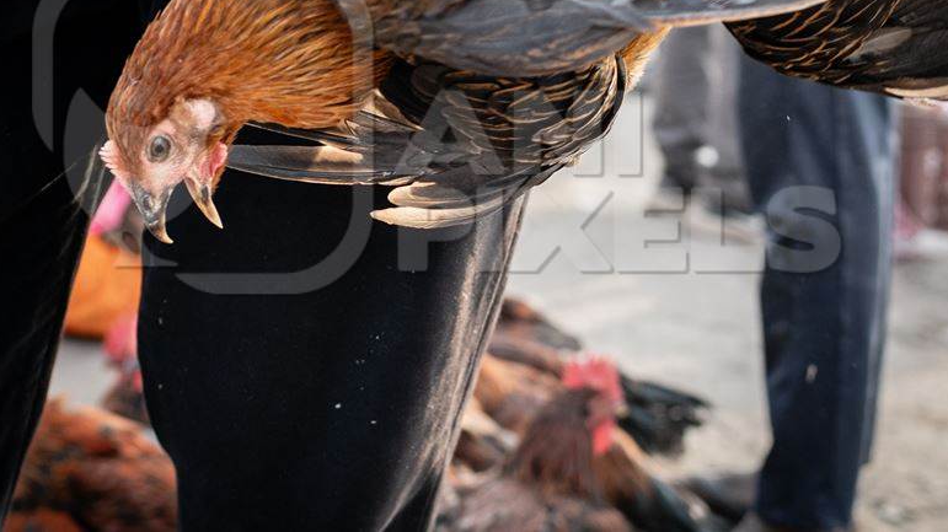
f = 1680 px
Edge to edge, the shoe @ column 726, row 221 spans 11cm.
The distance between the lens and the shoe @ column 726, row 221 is 495cm.
